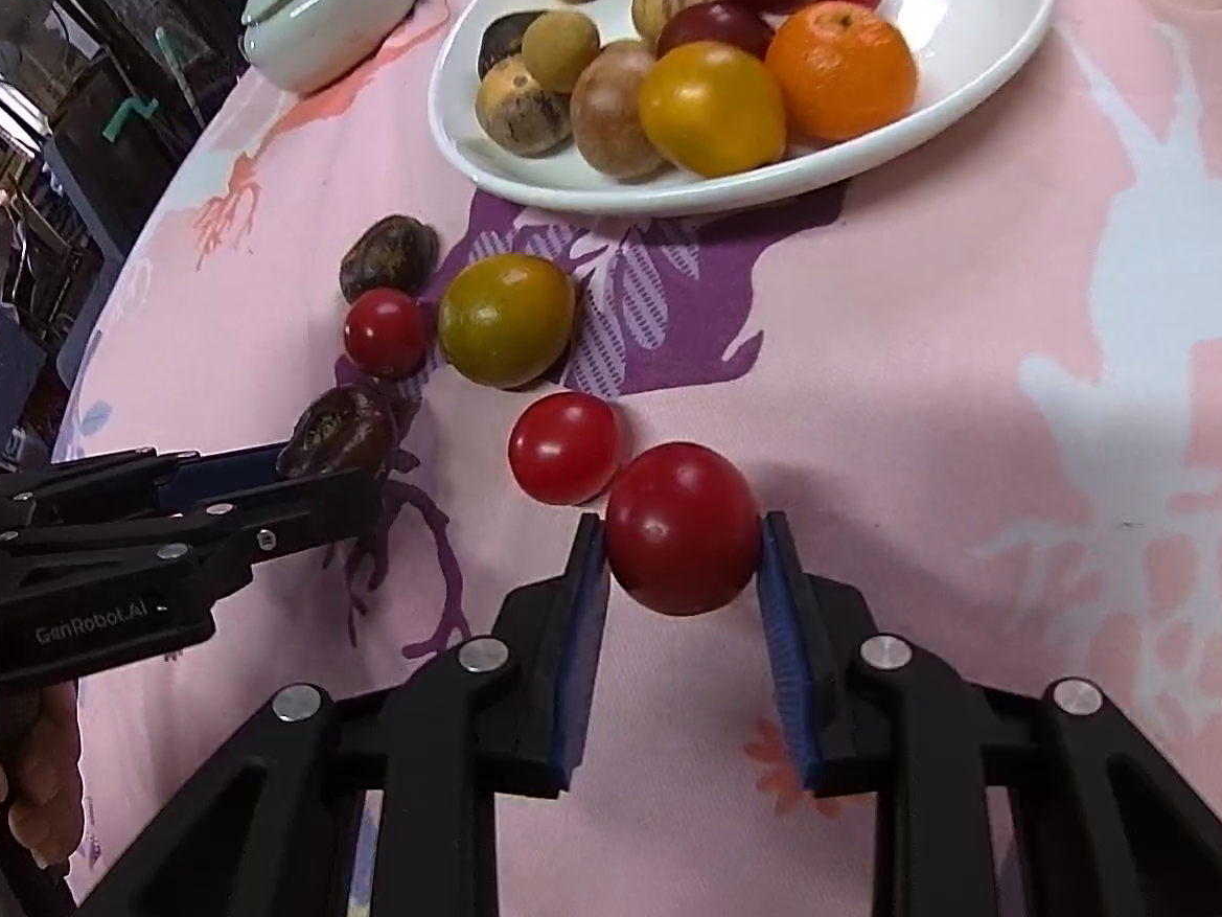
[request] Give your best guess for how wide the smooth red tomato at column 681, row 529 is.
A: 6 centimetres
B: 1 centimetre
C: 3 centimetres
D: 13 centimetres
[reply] C
